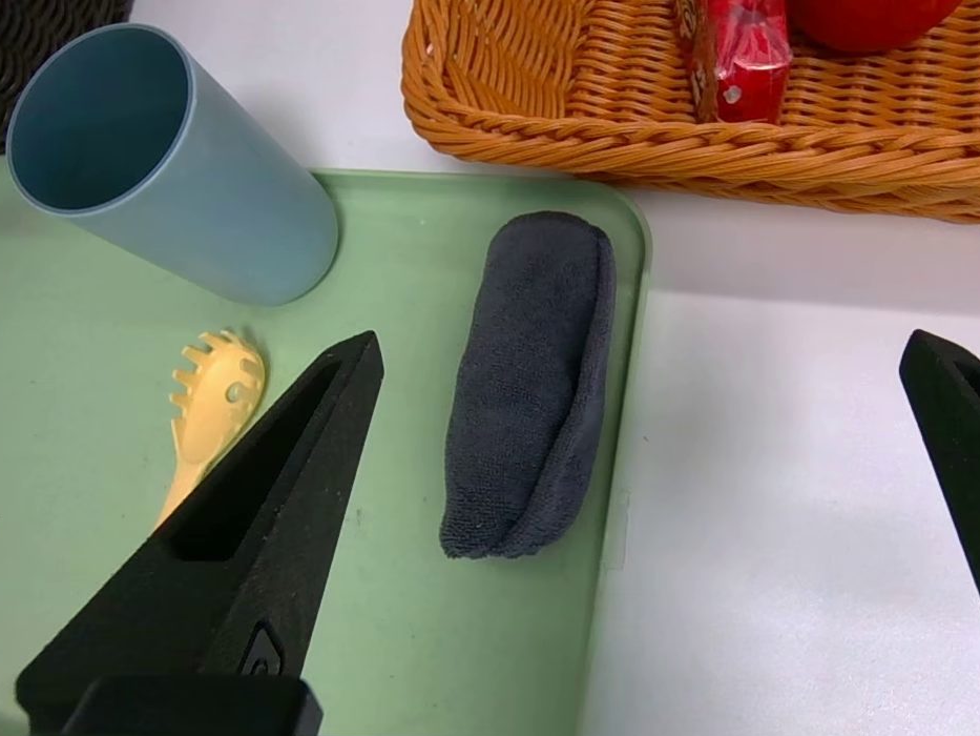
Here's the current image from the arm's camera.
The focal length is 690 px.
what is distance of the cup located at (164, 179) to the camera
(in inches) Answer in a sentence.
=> The cup located at (164, 179) has a depth from the camera of 8.4in.
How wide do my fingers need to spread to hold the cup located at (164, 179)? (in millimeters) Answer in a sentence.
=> The real width of the cup located at (164, 179) is roughly 66mm.
